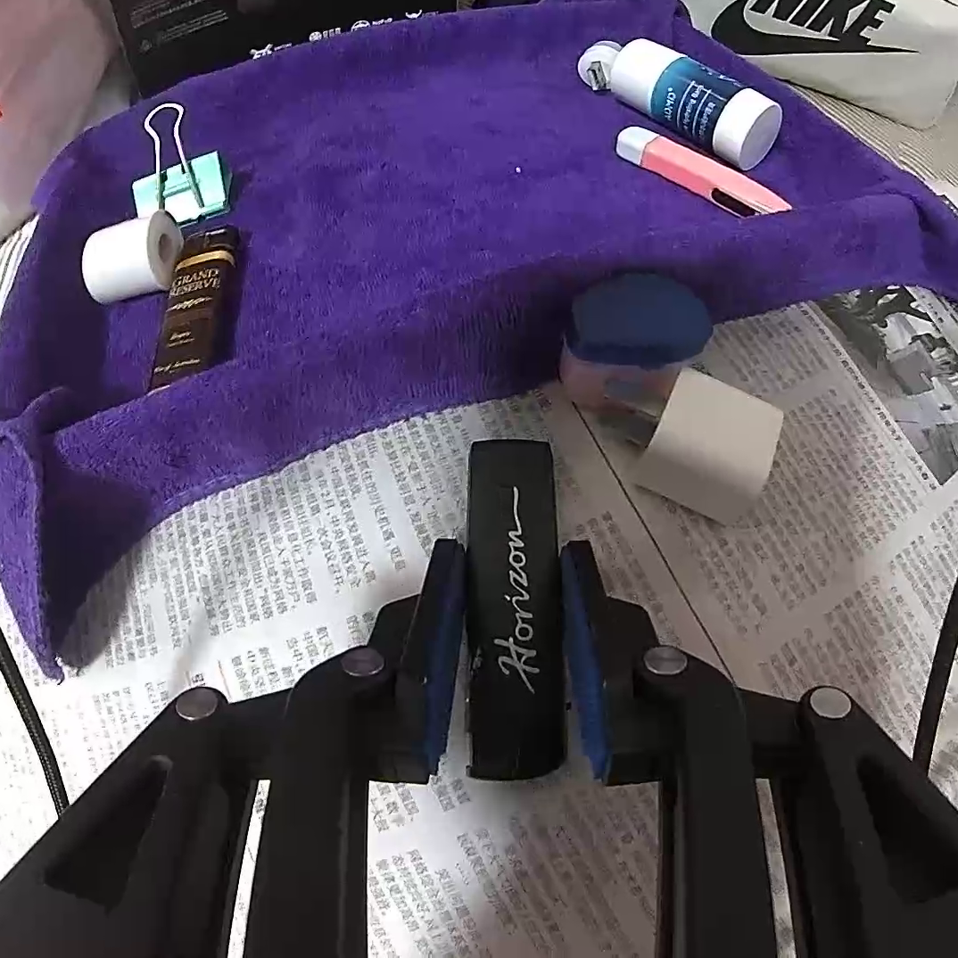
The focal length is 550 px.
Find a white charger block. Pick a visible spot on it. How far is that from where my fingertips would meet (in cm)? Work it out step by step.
Where the fingertips would meet: at (508, 563), depth ≈ 13.1 cm
White charger block: at (709, 457), depth ≈ 11.2 cm
Forward = object depth - fingertip depth = 11.2 - 13.1 = -1.9 cm
Right of the fingertips ≈ 4.3 cm
Down from the fingertips ≈ -2.7 cm
Total distance = √(forward² + right² + down²) = √((-1.9)² + 4.3² + (-2.7)²) = 5.4 cm
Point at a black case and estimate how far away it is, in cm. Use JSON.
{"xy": [511, 593], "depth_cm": 11.2}
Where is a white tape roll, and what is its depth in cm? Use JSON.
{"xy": [129, 259], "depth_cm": 14.6}
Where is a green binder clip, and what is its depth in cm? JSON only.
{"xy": [194, 191], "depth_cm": 17.9}
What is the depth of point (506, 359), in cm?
13.6
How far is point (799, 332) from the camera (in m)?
0.165
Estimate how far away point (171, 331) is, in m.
0.145
